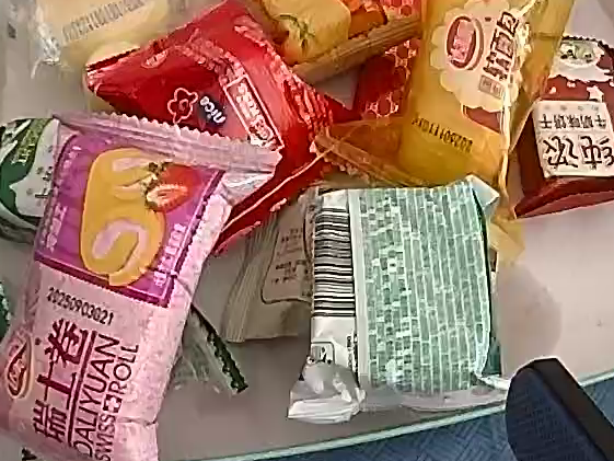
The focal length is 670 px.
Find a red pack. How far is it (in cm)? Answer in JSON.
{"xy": [222, 93], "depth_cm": 21.6}
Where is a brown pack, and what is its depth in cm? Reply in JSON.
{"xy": [578, 137], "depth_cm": 21.8}
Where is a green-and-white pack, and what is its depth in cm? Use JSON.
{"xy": [403, 290], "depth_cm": 17.8}
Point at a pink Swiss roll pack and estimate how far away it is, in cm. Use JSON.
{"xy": [102, 301], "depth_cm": 16.4}
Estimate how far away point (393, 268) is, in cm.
18.2
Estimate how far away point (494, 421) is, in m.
0.198
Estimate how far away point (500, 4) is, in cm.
20.4
